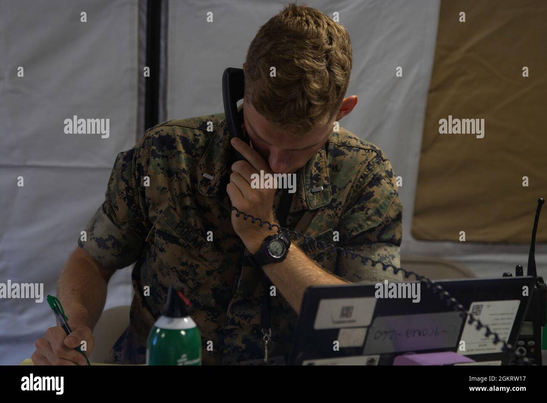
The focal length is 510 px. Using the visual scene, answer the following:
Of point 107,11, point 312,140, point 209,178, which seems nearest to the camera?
point 312,140

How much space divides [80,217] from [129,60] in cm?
73

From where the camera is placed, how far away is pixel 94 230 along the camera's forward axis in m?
1.39

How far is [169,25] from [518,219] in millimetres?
1778

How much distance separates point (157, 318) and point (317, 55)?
2.67ft

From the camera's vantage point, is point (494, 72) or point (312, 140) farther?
point (494, 72)

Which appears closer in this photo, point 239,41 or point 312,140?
point 312,140

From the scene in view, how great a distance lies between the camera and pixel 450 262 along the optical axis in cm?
232

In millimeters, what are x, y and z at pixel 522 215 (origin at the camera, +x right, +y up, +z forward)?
(1135, -64, 2338)

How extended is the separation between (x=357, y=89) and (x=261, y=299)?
1219 millimetres

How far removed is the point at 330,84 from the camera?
1.15 meters

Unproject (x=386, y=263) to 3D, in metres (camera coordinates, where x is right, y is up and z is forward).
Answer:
(0.29, -0.16, 1.31)

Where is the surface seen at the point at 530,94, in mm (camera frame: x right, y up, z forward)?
(1128, 468, 2252)

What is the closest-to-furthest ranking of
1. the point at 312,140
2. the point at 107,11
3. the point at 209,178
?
the point at 312,140, the point at 209,178, the point at 107,11

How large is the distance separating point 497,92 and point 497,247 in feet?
2.31

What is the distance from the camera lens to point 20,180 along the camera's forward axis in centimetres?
228

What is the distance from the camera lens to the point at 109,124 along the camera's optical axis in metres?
2.27

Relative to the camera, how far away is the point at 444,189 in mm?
2314

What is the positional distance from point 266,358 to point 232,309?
0.18 metres

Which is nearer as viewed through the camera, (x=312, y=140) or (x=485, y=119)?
(x=312, y=140)

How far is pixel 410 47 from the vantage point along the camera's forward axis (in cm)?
221

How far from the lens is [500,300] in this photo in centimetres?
79

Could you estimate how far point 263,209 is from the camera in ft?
4.01
